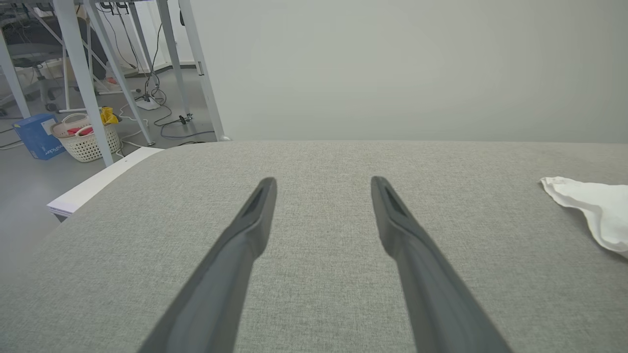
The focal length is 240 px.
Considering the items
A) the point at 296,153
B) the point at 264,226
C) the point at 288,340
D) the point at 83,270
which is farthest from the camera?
the point at 296,153

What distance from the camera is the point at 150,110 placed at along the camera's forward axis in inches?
67.04

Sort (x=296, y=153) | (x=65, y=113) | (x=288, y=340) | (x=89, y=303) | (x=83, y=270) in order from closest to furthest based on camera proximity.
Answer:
(x=288, y=340), (x=89, y=303), (x=83, y=270), (x=296, y=153), (x=65, y=113)

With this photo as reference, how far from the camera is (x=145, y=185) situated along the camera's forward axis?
0.34 meters

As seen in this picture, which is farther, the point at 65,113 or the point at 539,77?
the point at 65,113

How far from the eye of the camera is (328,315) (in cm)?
17.7

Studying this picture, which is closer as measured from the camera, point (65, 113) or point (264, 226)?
point (264, 226)

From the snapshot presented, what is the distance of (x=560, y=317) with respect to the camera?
164 millimetres

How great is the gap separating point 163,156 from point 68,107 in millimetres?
2095

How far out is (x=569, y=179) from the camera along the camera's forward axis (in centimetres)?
28.3

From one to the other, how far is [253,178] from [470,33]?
0.54 m

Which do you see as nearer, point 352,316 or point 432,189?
point 352,316

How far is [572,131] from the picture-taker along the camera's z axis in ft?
1.89

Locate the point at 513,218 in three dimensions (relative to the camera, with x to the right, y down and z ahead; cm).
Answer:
(20.7, 5.2, 24.2)

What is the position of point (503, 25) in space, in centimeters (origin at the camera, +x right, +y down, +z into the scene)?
(39.1, -29.6, 47.4)

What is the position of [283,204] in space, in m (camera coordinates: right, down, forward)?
(-0.035, 0.042, 0.276)

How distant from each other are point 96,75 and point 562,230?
281.4 centimetres

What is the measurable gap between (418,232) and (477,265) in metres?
0.18

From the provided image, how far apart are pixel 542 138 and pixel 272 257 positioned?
2.444ft

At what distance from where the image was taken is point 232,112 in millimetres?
673

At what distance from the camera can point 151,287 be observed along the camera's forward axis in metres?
0.20

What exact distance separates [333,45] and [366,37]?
0.07 metres

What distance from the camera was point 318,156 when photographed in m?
0.37
